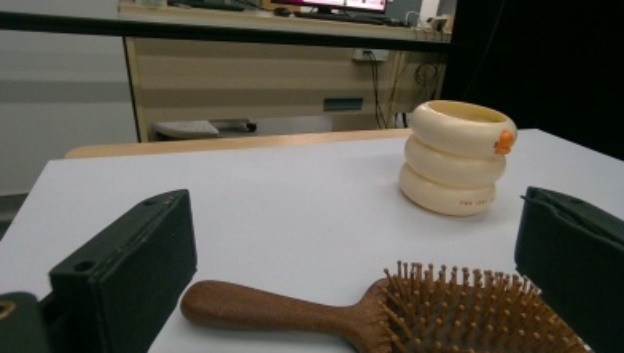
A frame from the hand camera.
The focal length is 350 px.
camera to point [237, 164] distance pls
About 0.418 metres.
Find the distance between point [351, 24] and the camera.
1.493 metres or so.
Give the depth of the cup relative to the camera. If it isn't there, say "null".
Depth: 0.325 metres.
